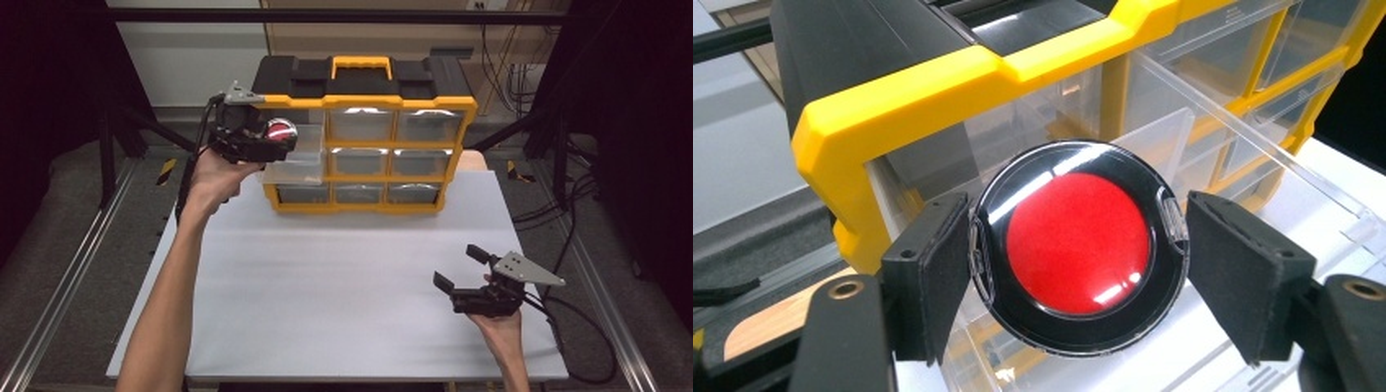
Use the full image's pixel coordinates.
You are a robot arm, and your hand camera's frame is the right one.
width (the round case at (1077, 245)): 5 centimetres
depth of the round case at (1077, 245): 8 centimetres
